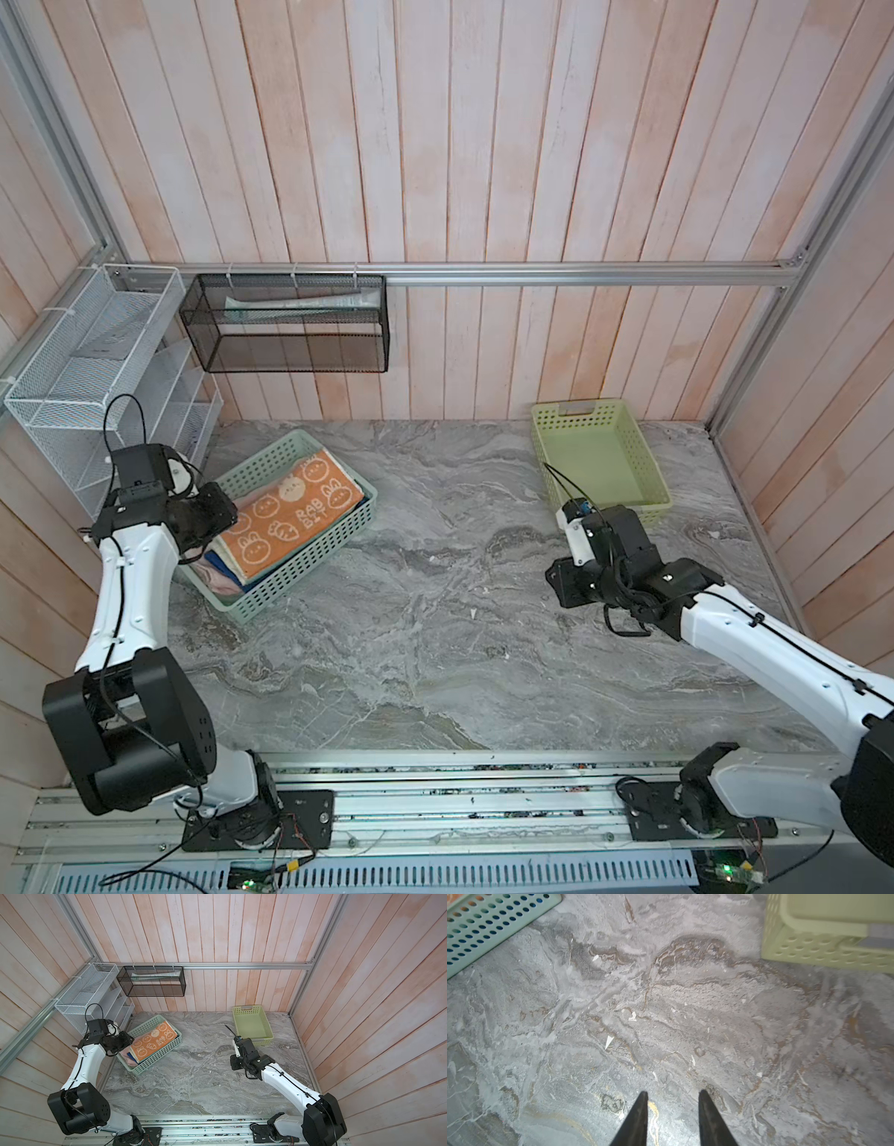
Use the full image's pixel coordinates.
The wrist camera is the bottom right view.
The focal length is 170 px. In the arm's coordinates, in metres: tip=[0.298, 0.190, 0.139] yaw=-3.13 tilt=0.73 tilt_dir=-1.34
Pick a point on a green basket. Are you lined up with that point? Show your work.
Green basket: pixel (832, 957)
Spot straight below the gripper: (691, 1071)
Error right in the image ≈ 0.163 m
Error up in the image ≈ 0.117 m
Image right, in the arm's axes = (cos(yaw), sin(yaw)) = (cos(-3.13), sin(-3.13)) = (-1.000, -0.012)
Image up, in the arm's axes = (-sin(yaw), cos(yaw)) = (0.012, -1.000)
Move = error right × image right + error up × image up = 0.163 × (-1.000, -0.012) + 0.117 × (0.012, -1.000) = (-0.162, -0.119) m
Goal = tip + move = (0.298, 0.190) + (-0.162, -0.119) = (0.136, 0.071) m
Length of the move = √((-0.162)² + (-0.119)²) = 0.201 m
Lined up (within 0.02 m)? 0.201 ≥ 0.02, so no
